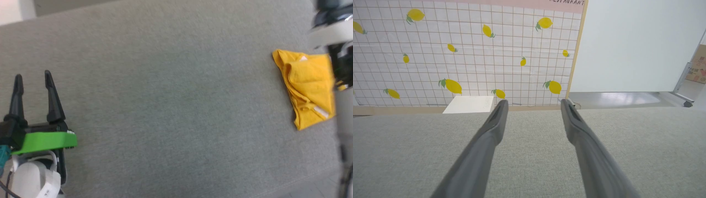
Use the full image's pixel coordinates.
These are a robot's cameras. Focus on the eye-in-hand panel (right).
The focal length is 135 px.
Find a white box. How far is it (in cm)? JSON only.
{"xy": [468, 104], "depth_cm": 71.8}
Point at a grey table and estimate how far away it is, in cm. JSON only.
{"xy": [408, 153], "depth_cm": 19.1}
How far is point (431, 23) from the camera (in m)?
0.599
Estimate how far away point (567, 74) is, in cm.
80.6
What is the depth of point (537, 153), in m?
0.204
